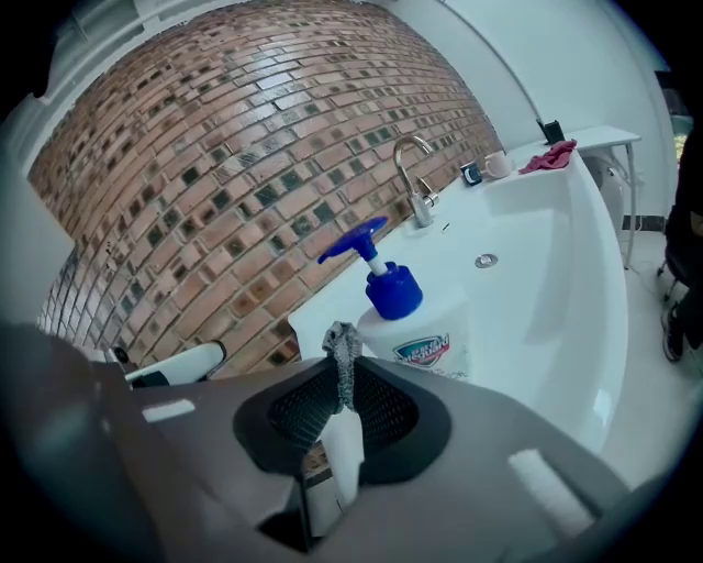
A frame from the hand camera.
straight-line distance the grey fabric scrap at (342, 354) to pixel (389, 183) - 21.8 in
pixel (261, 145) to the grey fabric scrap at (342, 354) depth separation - 9.9 in
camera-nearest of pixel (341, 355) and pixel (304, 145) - pixel (341, 355)
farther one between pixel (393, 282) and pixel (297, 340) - pixel (297, 340)
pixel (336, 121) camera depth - 16.2 in
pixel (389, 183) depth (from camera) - 19.7 in
